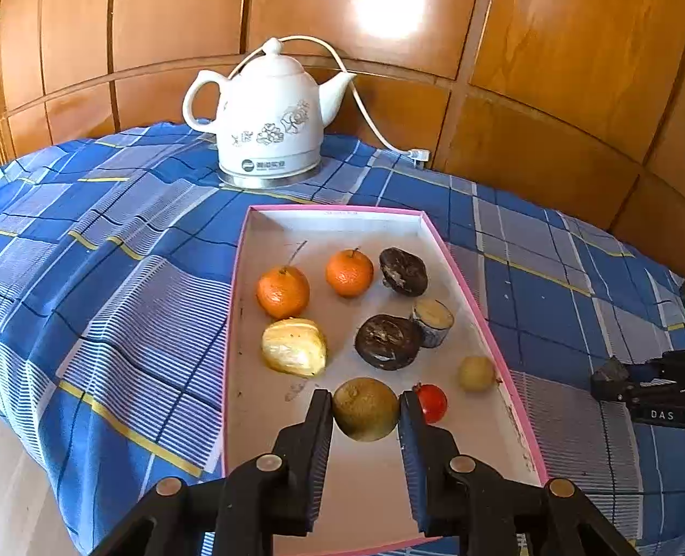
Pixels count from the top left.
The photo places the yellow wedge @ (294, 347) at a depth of 214 mm.
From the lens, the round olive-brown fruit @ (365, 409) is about 106 mm away.
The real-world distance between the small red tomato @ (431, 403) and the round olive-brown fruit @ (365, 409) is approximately 104 mm.
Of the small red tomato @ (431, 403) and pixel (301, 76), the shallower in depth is the small red tomato @ (431, 403).
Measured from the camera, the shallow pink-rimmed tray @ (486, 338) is 234 mm away.
